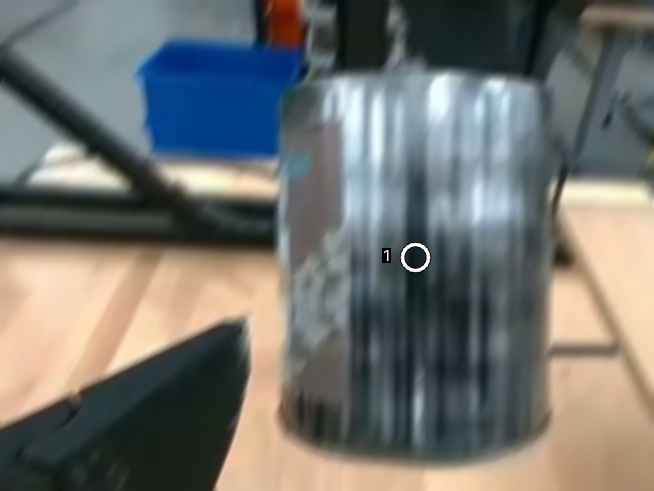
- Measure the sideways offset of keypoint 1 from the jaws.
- Left: 8 mm.
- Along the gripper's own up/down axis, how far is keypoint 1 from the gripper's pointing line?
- Up: 7 mm.
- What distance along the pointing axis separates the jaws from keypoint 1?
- Approximately 26 mm.
